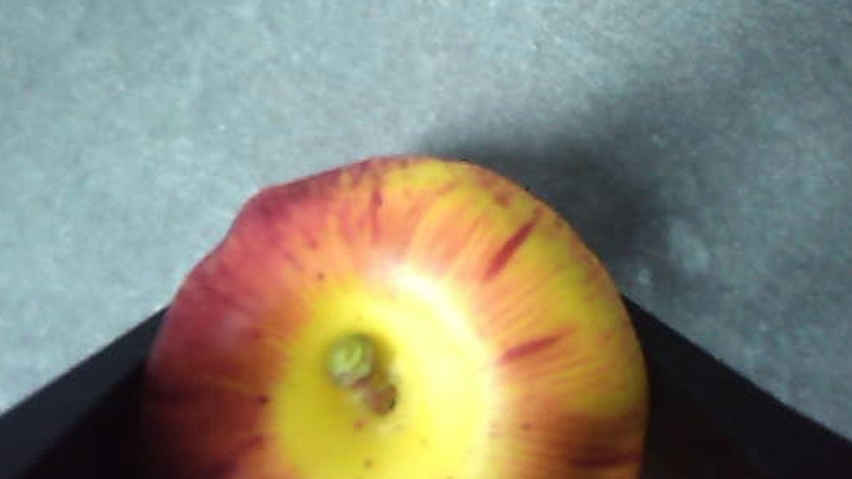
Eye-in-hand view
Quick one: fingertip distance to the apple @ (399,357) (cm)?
Close to 3.8 cm.

